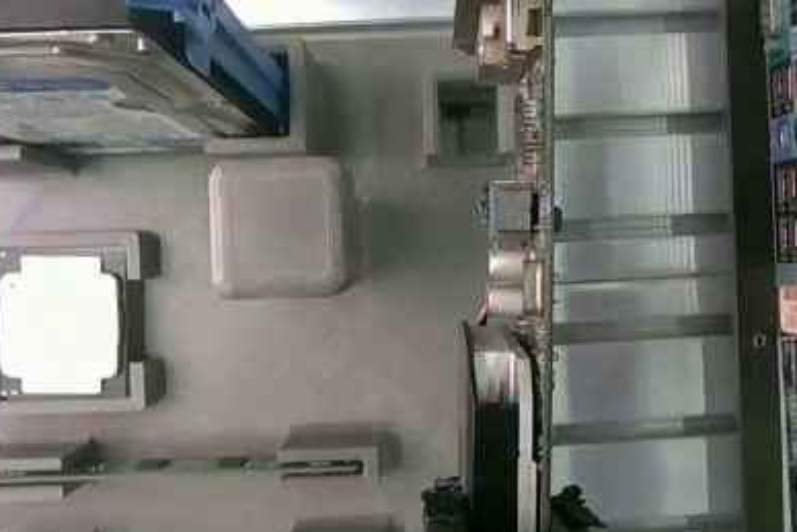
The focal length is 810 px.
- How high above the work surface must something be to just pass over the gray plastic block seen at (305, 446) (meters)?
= 0.033
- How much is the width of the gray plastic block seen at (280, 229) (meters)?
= 0.028
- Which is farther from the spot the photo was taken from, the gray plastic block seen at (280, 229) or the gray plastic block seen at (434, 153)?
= gray plastic block seen at (434, 153)
